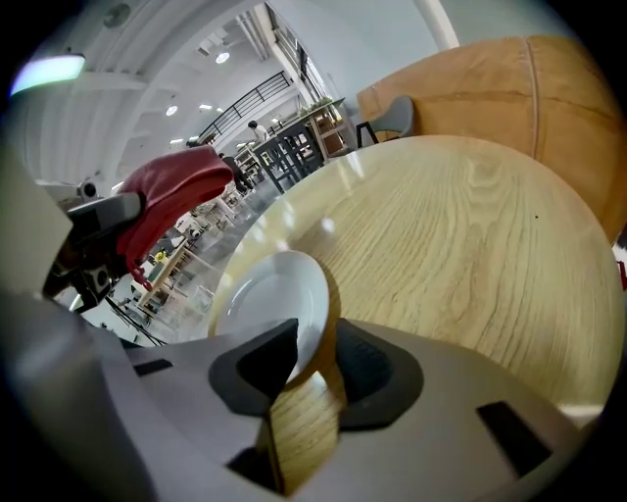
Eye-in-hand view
What's the distance between the spot at pixel (348,333) and the white plate located at (273,299)? Give it in cm. Reply in plain English.
Measured point to point, the spot at pixel (348,333) and the white plate located at (273,299) are 9.5 centimeters apart.
quick q: the spot at pixel (348,333) under 3.5 centimeters from the cam? Return a boolean.
false
How far do you reckon the spot at pixel (265,272) is from the spot at pixel (309,207)? Give it in cm. Reply in plain English.
A string stretched from the spot at pixel (265,272) to the spot at pixel (309,207) would measure 14.2 centimeters.
